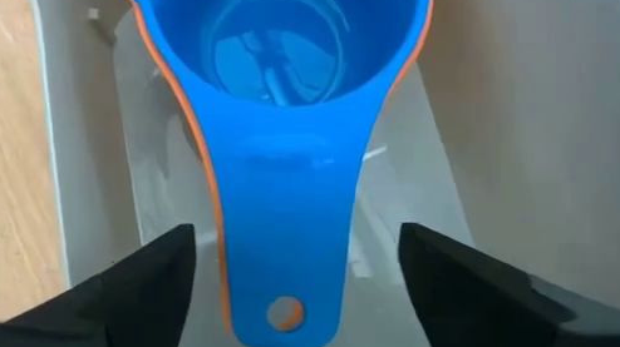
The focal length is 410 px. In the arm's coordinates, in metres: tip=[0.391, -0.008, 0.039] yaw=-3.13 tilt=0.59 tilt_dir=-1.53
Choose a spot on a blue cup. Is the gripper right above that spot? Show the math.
Blue cup: at (286, 130)
Where the gripper would land: (296, 239)
Error right in the picture ≈ -0.004 m
Error up in the picture ≈ 0.019 m
Picture right, in the arm's axes = (cos(yaw), sin(yaw)) = (cos(-3.13), sin(-3.13)) = (-1.000, -0.012)
Picture up, in the arm's axes = (-sin(yaw), cos(yaw)) = (0.012, -1.000)
Move = error right · picture right + error up · picture up = -0.004 · (-1.000, -0.012) + 0.019 · (0.012, -1.000) = (0.004, -0.019) m
New position = tip + move = (0.391, -0.008) + (0.004, -0.019) = (0.395, -0.027) m
Distance to move = √(0.004² + (-0.019)²) = 0.019 m
Lined up (within 0.02 m)? 0.019 < 0.02, so yes
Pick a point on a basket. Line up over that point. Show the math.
Basket: at (80, 130)
Where the gripper would land: (296, 239)
Error right in the picture ≈ -0.061 m
Error up in the picture ≈ 0.031 m
Picture right, in the arm's axes = (cos(yaw), sin(yaw)) = (cos(-3.13), sin(-3.13)) = (-1.000, -0.012)
Picture up, in the arm's axes = (-sin(yaw), cos(yaw)) = (0.012, -1.000)
Move = error right · picture right + error up · picture up = -0.061 · (-1.000, -0.012) + 0.031 · (0.012, -1.000) = (0.061, -0.030) m
New position = tip + move = (0.391, -0.008) + (0.061, -0.030) = (0.452, -0.038) m
Distance to move = √(0.061² + (-0.030)²) = 0.068 m
Already lined up (within 0.02 m)? 0.068 ≥ 0.02, so no
